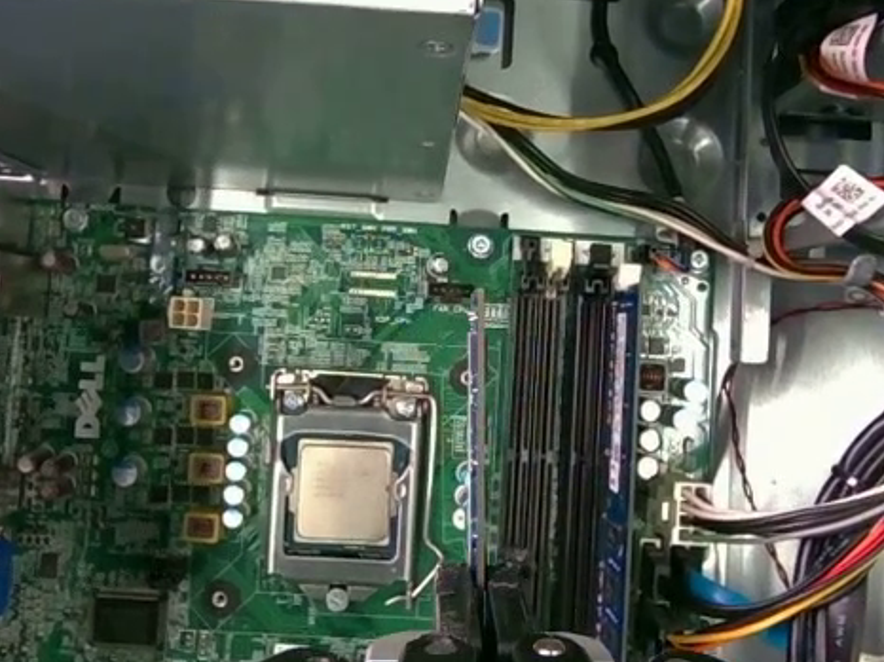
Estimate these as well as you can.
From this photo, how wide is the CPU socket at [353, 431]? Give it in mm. 45 millimeters
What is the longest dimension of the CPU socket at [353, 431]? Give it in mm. 70 millimeters
